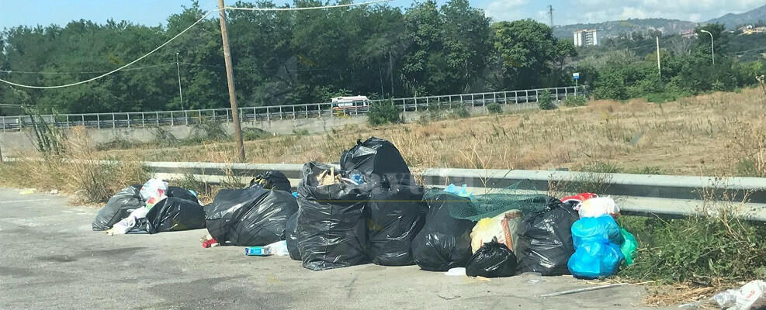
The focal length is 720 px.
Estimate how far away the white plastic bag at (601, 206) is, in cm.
626.6
